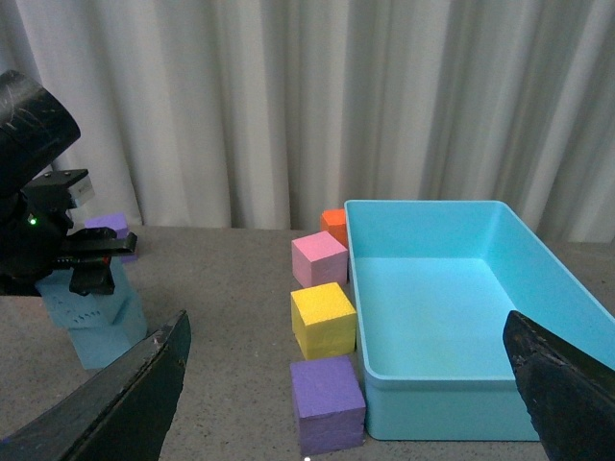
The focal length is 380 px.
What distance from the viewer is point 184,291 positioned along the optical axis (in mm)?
554

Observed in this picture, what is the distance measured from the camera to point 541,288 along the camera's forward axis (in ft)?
1.512

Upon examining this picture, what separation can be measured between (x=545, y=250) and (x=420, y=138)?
0.262m

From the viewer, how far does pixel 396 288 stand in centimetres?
55.1

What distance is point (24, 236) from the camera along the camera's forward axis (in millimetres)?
296

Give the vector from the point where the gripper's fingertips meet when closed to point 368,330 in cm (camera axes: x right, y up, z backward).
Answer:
(6.7, -9.7, -37.8)

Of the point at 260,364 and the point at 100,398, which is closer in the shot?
the point at 100,398

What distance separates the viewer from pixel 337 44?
0.568 metres

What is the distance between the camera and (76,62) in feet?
1.848

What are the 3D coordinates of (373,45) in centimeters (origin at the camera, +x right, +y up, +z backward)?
(10.3, 30.1, -60.4)

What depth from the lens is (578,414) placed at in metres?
0.076

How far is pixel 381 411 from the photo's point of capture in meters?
0.329

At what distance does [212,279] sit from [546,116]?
0.596 meters

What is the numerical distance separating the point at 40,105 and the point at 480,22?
1.949 feet

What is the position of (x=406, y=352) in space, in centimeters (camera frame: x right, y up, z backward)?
(11.6, -13.8, -44.7)

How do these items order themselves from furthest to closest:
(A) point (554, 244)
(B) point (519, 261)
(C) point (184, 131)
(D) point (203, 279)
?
1. (A) point (554, 244)
2. (C) point (184, 131)
3. (D) point (203, 279)
4. (B) point (519, 261)

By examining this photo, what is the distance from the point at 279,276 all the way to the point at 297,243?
0.069m

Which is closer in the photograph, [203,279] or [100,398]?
[100,398]

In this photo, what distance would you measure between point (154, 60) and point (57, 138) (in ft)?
1.212

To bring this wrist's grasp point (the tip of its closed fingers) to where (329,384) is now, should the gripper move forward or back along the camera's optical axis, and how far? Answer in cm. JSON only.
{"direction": "forward", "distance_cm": 24.5}

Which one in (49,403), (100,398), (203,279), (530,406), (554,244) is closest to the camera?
(100,398)

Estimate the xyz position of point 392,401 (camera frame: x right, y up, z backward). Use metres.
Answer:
(0.071, -0.140, -0.320)

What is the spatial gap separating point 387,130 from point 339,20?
197mm

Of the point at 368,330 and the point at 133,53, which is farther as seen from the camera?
the point at 133,53

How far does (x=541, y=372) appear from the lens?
8.5cm

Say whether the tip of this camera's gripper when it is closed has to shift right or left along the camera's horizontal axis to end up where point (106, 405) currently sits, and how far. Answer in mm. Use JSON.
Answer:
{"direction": "left", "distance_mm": 43}

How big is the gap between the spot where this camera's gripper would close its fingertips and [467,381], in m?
0.250
